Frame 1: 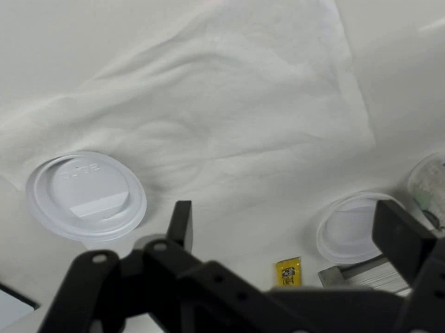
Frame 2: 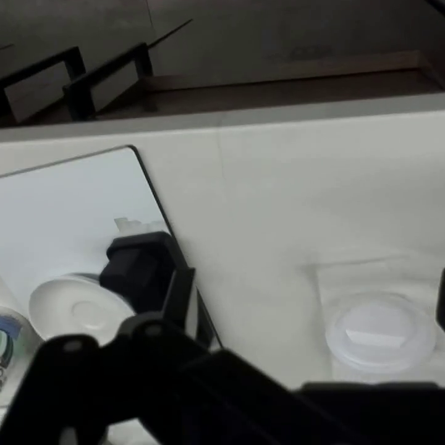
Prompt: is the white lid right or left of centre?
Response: right

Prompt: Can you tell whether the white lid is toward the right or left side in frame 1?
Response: left

